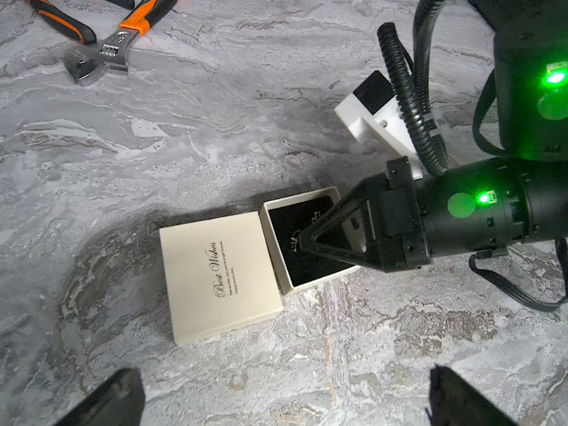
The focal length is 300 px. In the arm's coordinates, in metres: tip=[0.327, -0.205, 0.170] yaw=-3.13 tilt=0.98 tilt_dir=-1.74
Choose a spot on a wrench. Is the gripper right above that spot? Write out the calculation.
Wrench: pixel (126, 37)
Where the gripper would land: (235, 387)
Offset right in the image ≈ -0.146 m
Offset up in the image ≈ 0.324 m
Image right, in the arm's axes = (cos(yaw), sin(yaw)) = (cos(-3.13), sin(-3.13)) = (-1.000, -0.012)
Image up, in the arm's axes = (-sin(yaw), cos(yaw)) = (0.012, -1.000)
Move = offset right × image right + offset up × image up = -0.146 × (-1.000, -0.012) + 0.324 × (0.012, -1.000) = (0.150, -0.322) m
Target = tip + move = (0.327, -0.205) + (0.150, -0.322) = (0.477, -0.527) m
Length of the move = √(0.150² + (-0.322)²) = 0.355 m
Lined up (within 0.02 m)? 0.355 ≥ 0.02, so no
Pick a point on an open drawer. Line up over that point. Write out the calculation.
Open drawer: pixel (290, 217)
Where the gripper would land: (235, 387)
Offset right in the image ≈ 0.037 m
Offset up in the image ≈ 0.129 m
Image right, in the arm's axes = (cos(yaw), sin(yaw)) = (cos(-3.13), sin(-3.13)) = (-1.000, -0.012)
Image up, in the arm's axes = (-sin(yaw), cos(yaw)) = (0.012, -1.000)
Move = offset right × image right + offset up × image up = 0.037 × (-1.000, -0.012) + 0.129 × (0.012, -1.000) = (-0.035, -0.129) m
Target = tip + move = (0.327, -0.205) + (-0.035, -0.129) = (0.292, -0.334) m
Length of the move = √((-0.035)² + (-0.129)²) = 0.134 m
Lined up to begin with (within 0.02 m)? 0.134 ≥ 0.02, so no
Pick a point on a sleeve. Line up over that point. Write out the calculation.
Sleeve: pixel (220, 276)
Where the gripper would land: (235, 387)
Offset right in the image ≈ -0.020 m
Offset up in the image ≈ 0.068 m
Image right, in the arm's axes = (cos(yaw), sin(yaw)) = (cos(-3.13), sin(-3.13)) = (-1.000, -0.012)
Image up, in the arm's axes = (-sin(yaw), cos(yaw)) = (0.012, -1.000)
Move = offset right × image right + offset up × image up = -0.020 × (-1.000, -0.012) + 0.068 × (0.012, -1.000) = (0.021, -0.068) m
Target = tip + move = (0.327, -0.205) + (0.021, -0.068) = (0.348, -0.273) m
Length of the move = √(0.021² + (-0.068)²) = 0.071 m
Lined up to begin with (within 0.02 m)? 0.071 ≥ 0.02, so no
